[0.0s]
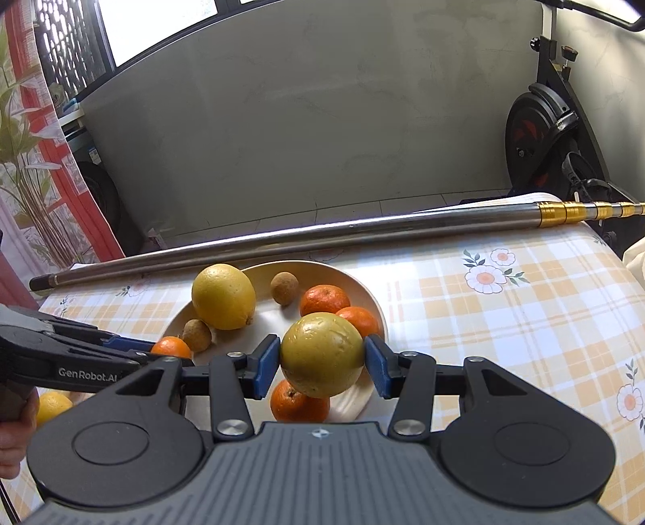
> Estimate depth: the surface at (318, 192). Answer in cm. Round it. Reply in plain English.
The surface at (318, 192) sits about 136cm away.
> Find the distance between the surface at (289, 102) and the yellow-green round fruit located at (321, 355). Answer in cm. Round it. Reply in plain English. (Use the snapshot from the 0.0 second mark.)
Somewhere around 122cm.
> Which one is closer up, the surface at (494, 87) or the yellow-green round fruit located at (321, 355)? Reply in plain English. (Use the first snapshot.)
the yellow-green round fruit located at (321, 355)
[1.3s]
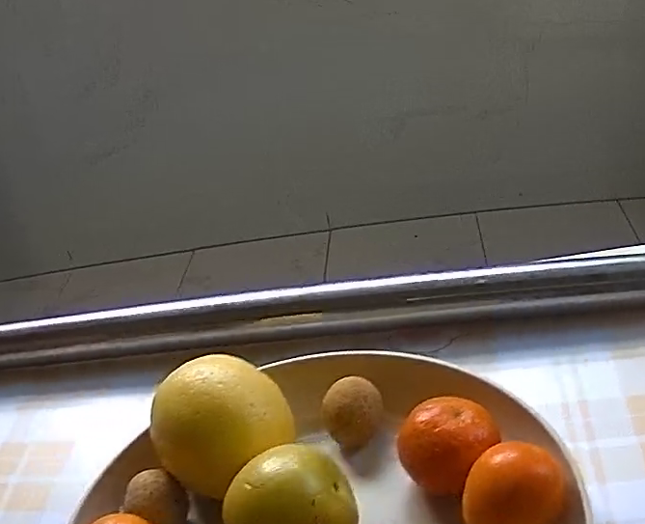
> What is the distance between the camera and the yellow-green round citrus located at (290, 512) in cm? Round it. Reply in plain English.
About 22cm from the camera.
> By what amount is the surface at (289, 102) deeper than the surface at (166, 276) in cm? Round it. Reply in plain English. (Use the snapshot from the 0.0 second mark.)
It's 74cm farther away.
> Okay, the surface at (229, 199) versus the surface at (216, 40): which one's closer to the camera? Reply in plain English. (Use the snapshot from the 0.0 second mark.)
The nearer one is the surface at (216, 40).
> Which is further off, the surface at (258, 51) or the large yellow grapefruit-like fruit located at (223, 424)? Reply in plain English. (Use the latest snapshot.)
Probably the surface at (258, 51).
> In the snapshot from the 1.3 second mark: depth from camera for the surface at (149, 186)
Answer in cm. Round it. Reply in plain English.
Approximately 145cm.
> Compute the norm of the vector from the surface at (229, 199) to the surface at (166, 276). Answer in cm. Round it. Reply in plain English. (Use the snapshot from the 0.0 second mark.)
I get 113cm.
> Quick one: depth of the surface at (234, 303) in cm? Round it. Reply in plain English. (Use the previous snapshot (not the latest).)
I'd estimate 24cm.
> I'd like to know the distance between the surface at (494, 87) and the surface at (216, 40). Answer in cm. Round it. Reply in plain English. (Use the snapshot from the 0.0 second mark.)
Around 117cm, point to point.
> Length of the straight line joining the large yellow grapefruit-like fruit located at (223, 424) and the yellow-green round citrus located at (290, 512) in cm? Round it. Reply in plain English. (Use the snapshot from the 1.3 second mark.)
I'd say 5cm.
